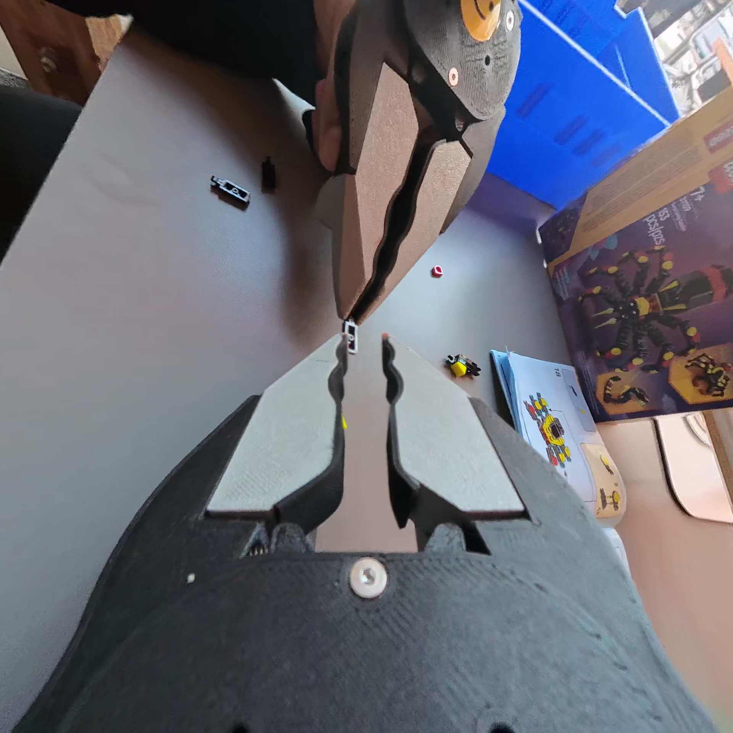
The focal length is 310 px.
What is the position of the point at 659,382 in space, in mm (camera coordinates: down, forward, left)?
(11, 220, -210)

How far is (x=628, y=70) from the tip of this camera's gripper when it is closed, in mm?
445

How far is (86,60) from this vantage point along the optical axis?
0.740 m

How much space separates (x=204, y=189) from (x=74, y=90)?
3.581 ft

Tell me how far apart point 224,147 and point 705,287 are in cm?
32.4

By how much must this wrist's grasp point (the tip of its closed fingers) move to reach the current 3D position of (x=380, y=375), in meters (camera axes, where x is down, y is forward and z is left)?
(0.019, 0.041, -0.009)

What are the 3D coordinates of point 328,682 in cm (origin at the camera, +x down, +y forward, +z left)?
(4.1, 4.0, 0.5)

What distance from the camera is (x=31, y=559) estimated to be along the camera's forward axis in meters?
0.112

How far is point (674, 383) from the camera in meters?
0.213

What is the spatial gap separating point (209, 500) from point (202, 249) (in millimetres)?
153

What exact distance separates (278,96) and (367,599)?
0.999 ft

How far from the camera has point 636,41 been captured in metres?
0.325

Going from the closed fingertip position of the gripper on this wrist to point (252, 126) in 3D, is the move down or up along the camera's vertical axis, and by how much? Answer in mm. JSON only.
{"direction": "up", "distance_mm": 149}

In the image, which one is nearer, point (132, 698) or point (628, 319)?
point (132, 698)

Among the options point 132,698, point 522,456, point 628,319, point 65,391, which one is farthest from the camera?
point 628,319

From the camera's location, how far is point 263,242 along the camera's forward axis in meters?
0.188

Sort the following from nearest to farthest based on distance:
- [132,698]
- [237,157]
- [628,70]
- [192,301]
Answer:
[132,698]
[192,301]
[237,157]
[628,70]

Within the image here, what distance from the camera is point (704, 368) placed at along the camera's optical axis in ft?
0.654

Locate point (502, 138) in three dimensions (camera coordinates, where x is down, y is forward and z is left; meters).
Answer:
(-0.205, 0.277, -0.122)

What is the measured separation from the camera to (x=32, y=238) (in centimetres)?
14.0

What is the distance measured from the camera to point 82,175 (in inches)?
6.17

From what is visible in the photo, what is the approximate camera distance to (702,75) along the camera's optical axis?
3140 millimetres

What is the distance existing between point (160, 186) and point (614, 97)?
12.86 inches

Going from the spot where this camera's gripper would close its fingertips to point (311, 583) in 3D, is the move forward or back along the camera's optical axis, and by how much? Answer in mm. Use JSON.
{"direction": "back", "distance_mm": 104}

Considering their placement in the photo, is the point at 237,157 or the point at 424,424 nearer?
the point at 424,424

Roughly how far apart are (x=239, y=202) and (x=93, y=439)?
14.9 centimetres

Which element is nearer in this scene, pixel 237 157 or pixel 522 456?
pixel 522 456
